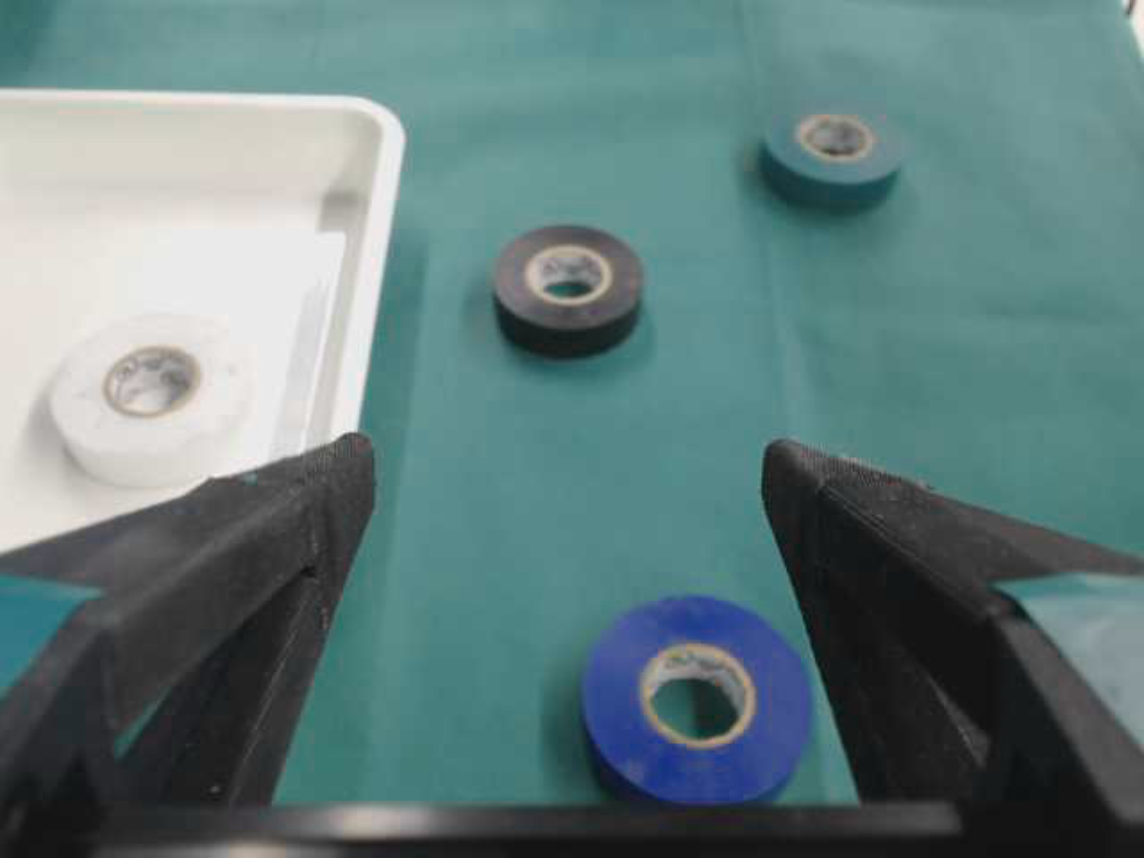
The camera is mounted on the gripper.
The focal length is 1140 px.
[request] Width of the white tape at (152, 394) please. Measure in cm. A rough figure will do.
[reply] 7
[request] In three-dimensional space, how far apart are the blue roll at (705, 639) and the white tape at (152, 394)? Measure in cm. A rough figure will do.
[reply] 24
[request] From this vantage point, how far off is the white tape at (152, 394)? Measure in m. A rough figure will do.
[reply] 0.45
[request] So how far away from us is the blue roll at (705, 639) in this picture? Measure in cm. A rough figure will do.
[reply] 38
